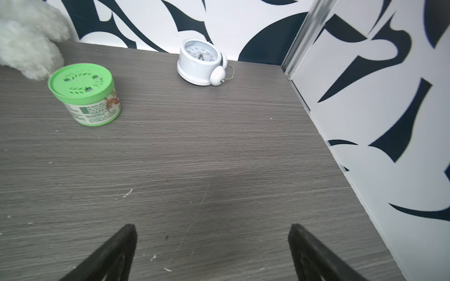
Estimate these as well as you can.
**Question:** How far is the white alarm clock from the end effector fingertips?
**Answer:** About 284 mm.

